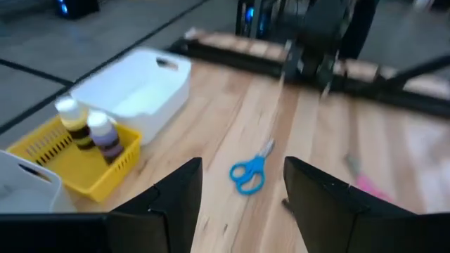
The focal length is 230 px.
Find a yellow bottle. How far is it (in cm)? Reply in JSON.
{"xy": [72, 114], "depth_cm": 32.5}
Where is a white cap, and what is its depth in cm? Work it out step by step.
Location: (99, 123)
Opposite edges: (92, 110), (104, 134)
Span in the image = sqrt((104 - 92)^2 + (134 - 110)^2) = 27 px
True span ≈ 3.7 cm
Distance = focal length * true span / span in the image = 230 * 3.7 / 27 = 31.5 cm
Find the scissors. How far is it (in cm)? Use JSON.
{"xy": [252, 166], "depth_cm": 38.0}
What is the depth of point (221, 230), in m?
0.307
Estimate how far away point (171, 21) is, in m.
3.039
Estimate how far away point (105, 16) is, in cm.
304.5
